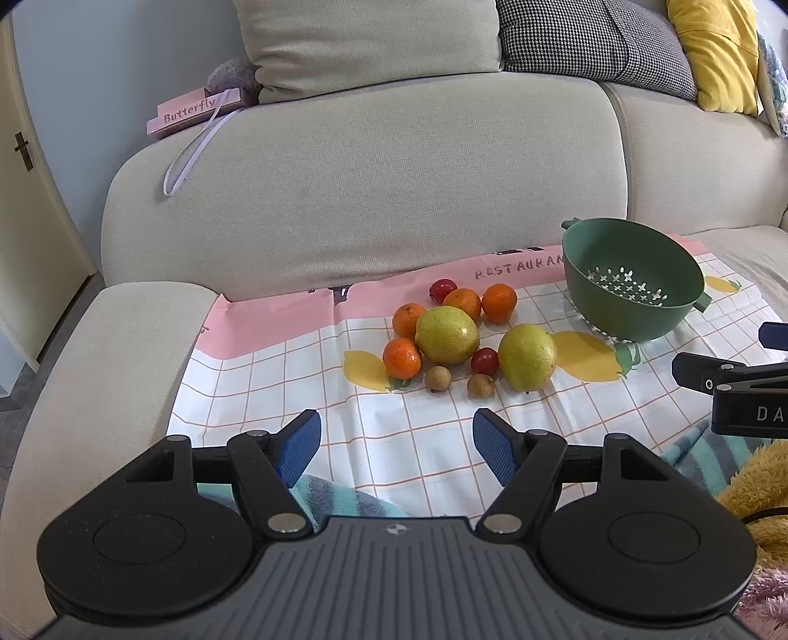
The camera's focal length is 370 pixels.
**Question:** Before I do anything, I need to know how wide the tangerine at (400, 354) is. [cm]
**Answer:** 3.9 cm

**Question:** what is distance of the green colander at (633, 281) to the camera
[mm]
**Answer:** 458 mm

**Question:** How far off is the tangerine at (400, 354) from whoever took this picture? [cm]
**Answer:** 37.7 cm

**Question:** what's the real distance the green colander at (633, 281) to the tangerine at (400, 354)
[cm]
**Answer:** 36.7 cm

